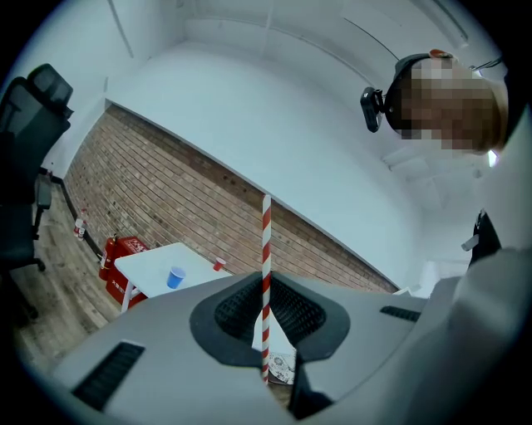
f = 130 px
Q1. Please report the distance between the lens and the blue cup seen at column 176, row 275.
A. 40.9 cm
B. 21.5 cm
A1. A. 40.9 cm

